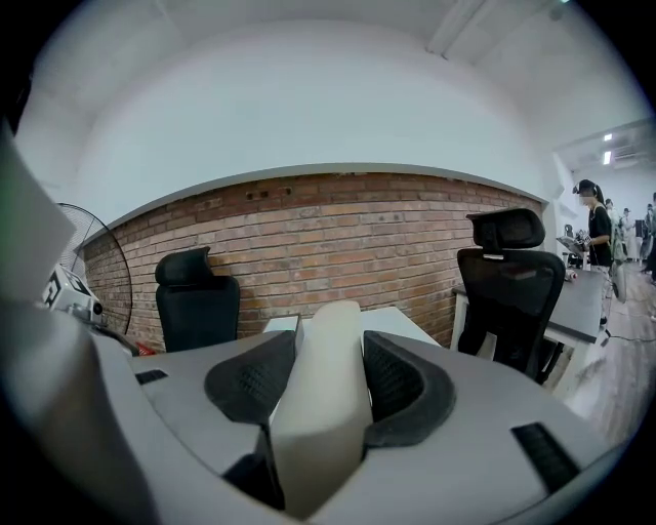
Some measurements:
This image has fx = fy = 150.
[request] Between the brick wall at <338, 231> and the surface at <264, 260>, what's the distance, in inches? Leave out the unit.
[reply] 15.3
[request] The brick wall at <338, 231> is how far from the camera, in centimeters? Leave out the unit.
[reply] 74.7
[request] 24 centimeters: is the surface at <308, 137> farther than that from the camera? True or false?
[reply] true
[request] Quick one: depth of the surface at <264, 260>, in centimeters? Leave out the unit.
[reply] 72.4
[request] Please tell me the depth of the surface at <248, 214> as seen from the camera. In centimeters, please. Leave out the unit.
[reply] 70.4
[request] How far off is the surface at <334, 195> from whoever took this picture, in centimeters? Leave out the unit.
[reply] 73.4
